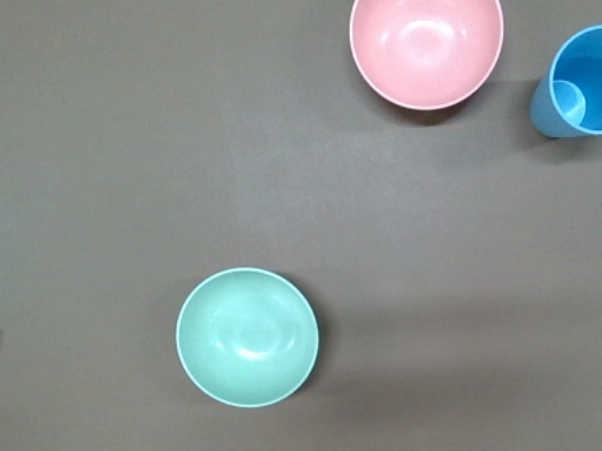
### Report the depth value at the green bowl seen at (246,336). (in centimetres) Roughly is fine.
Approximately 55 cm.

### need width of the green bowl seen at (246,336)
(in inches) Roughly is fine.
Around 5 in across.

